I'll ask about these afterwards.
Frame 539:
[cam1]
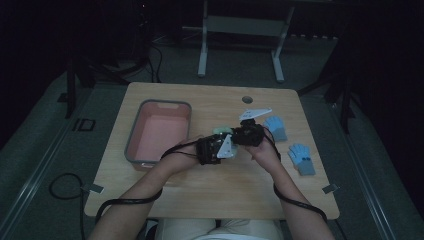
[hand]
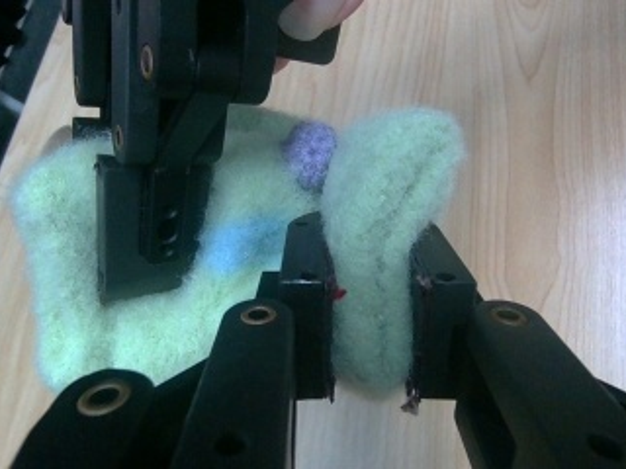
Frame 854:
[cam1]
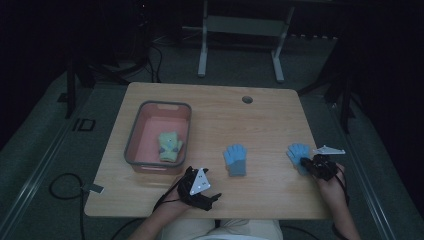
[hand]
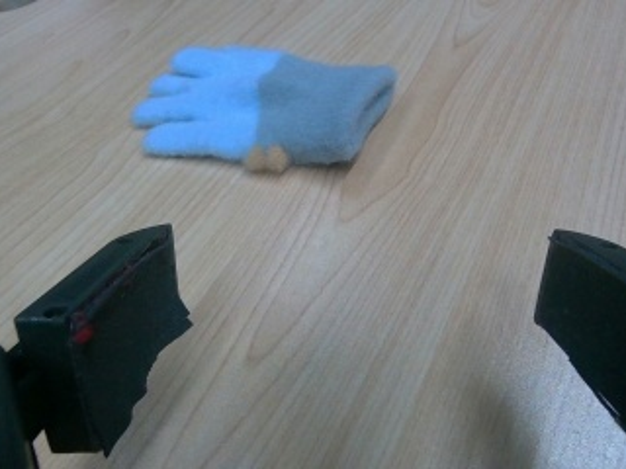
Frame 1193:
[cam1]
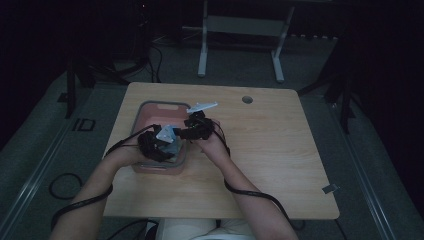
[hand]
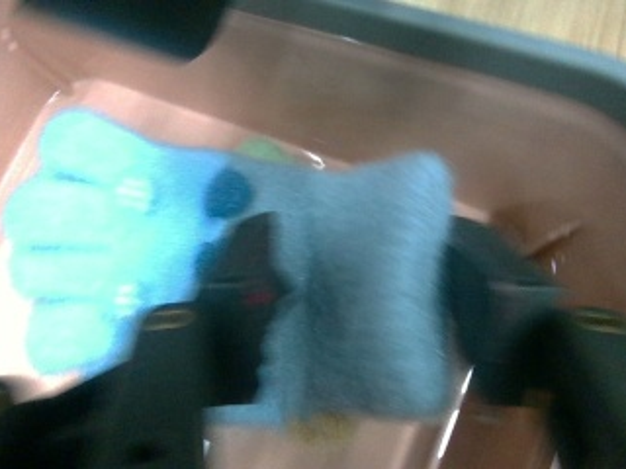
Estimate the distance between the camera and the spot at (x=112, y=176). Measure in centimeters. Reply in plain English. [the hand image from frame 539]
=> Around 8.5 centimetres.
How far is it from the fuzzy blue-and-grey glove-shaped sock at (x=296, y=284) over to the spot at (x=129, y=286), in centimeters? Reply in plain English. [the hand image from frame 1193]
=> Approximately 4.9 centimetres.
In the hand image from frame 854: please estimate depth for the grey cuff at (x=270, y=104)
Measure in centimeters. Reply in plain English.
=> Its depth is about 18.7 centimetres.
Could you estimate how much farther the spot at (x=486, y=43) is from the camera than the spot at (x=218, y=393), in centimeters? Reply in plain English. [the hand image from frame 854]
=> 9.5 centimetres farther.
